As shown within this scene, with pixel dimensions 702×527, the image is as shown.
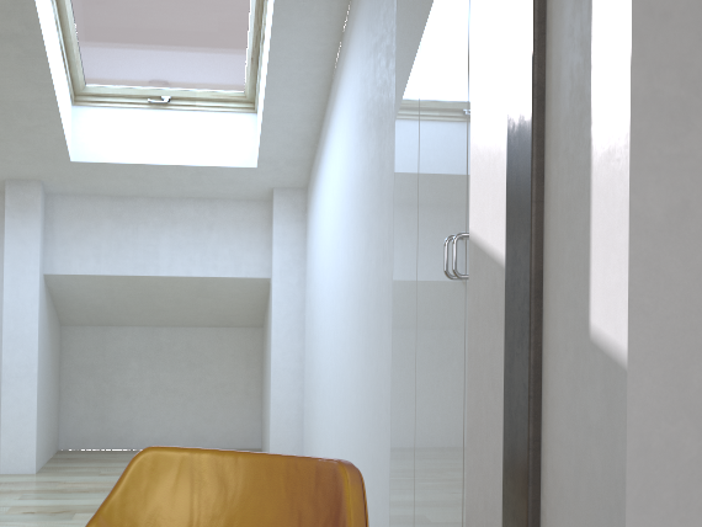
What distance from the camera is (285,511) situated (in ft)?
7.25

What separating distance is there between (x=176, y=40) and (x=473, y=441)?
4328mm

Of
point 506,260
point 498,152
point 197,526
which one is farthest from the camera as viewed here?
point 197,526

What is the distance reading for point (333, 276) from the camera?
5417 mm

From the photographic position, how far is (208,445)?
24.8 feet

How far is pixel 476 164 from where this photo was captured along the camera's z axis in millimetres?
2042

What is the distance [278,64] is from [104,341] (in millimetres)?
2864

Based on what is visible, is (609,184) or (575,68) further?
(575,68)

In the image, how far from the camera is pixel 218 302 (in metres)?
7.16

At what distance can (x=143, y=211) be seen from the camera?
6.72 metres

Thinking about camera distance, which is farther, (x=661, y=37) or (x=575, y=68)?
(x=575, y=68)

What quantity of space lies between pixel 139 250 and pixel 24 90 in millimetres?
1415

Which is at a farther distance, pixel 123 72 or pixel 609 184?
pixel 123 72

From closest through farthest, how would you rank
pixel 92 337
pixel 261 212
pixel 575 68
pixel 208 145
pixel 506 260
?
pixel 575 68, pixel 506 260, pixel 208 145, pixel 261 212, pixel 92 337

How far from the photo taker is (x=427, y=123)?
3.26m

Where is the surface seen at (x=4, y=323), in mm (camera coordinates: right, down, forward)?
(-2019, 350, 6427)

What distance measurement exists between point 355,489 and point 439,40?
151 cm

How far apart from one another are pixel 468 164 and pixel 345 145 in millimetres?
2377

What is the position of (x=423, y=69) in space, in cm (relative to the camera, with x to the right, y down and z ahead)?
(22, -59, 335)

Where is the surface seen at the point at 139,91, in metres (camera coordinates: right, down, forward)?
(-1.21, -0.98, 6.32)

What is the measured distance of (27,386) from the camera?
6.43 m

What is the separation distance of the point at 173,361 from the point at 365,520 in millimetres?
5618

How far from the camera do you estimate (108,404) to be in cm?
748
